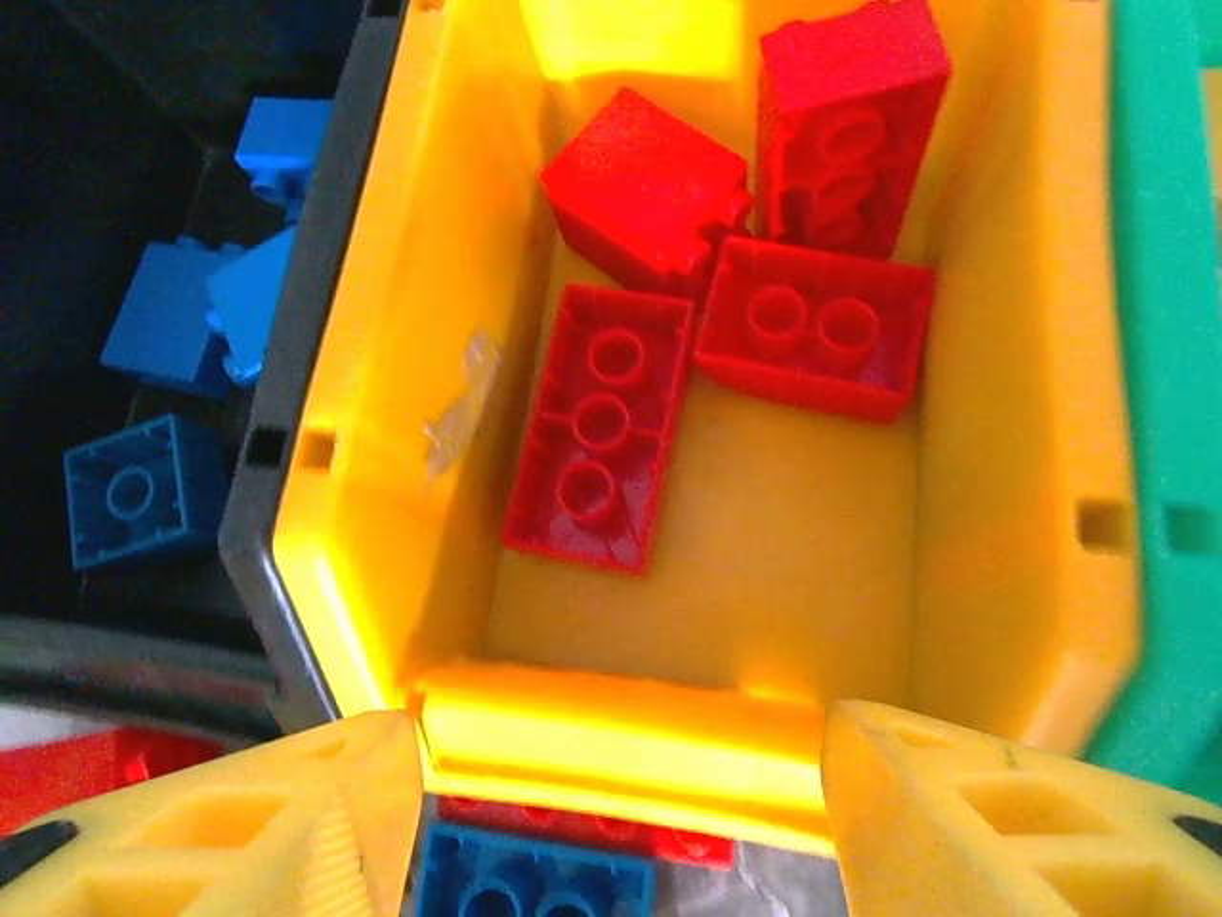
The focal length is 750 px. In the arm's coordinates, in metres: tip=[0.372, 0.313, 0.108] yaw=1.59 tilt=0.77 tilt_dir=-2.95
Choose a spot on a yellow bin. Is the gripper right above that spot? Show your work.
Yellow bin: at (629, 736)
Going straight down, the gripper lands at: (660, 729)
Gap right in the image: about -0.006 m
Gap up in the image: about -0.001 m
Image right, in the arm's axes = (cos(yaw), sin(yaw)) = (cos(1.59), sin(1.59)) = (-0.019, 1.000)
Image up, in the arm's axes = (-sin(yaw), cos(yaw)) = (-1.000, -0.019)
Move = gap right * image right + gap up * image up = -0.006 * (-0.019, 1.000) + (-0.001) * (-1.000, -0.019) = (0.001, -0.006) m
Goal = tip + move = (0.372, 0.313) + (0.001, -0.006) = (0.373, 0.307) m
Distance to move = sqrt(0.001^2 + (-0.006)^2) = 0.006 m
Lined up (within 0.02 m)? 0.006 < 0.02, so yes
